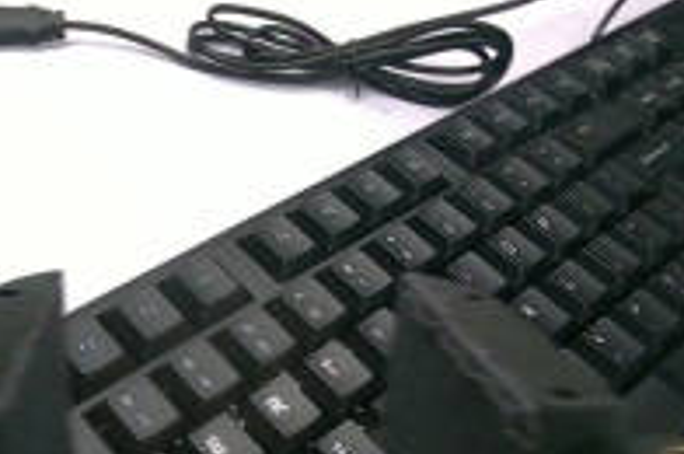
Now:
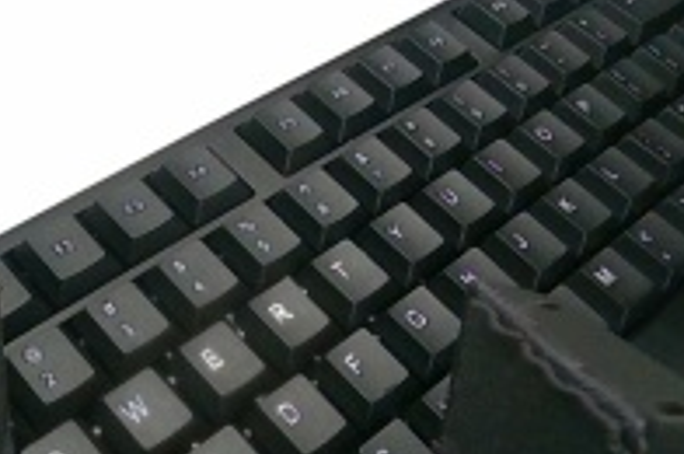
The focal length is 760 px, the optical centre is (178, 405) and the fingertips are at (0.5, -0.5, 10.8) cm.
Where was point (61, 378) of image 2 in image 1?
out of view
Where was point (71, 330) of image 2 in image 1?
[93, 418]
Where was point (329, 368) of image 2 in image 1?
out of view
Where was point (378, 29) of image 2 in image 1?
[359, 156]
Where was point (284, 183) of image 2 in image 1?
[280, 290]
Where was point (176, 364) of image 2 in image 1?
[185, 450]
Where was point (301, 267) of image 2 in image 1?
[295, 364]
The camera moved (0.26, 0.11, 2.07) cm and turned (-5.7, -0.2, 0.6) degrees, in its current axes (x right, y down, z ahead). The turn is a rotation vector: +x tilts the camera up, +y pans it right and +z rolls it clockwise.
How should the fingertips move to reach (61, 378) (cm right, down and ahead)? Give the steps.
Match in image 1: out of view, so can't triangulate
Estimated depth ≈ 14.6 cm
Right of the camera = (x - centre x) × depth / focal length = (61 - 178) × 14.6 / 760 = -2.2 cm
Down from the camera = (y - centre y) × depth / focal length = (378 - 405) × 14.6 / 760 = -0.5 cm
From the fingertips = (right, down, depth) - fingertips = (-2.2, -0.5, 14.6) - (0.5, -0.5, 10.8) = (-2.7, 0.0, 3.8) cm
Between the fingers? no
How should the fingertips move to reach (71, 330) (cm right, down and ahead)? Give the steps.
Match in image 1: (93, 418)
Lens distortion: small
With the camera's turn undone = (93, 418) rotated by (5.7, 0.2, -0.6) degrees = (95, 343)
Shift in x = 95 - 71 = 24 px
Pixels from centre = 95 - 178 = -83 px
Depth = (focal length × move right - pixels from centre × move ahead) / shift = (760 × 0.26 - (-83) × 2.07) / 24 = (197.6 - (-171.81)) / 24 = 369.41 / 24 = 15.4 cm
Right of the camera = (x - centre x) × depth / focal length = (71 - 178) × 15.4 / 760 = -2.2 cm
Down from the camera = (y - centre y) × depth / focal length = (330 - 405) × 15.4 / 760 = -1.5 cm
From the fingertips = (right, down, depth) - fingertips = (-2.2, -1.5, 15.4) - (0.5, -0.5, 10.8) = (-2.7, -1.0, 4.6) cm
Between the fingers? no
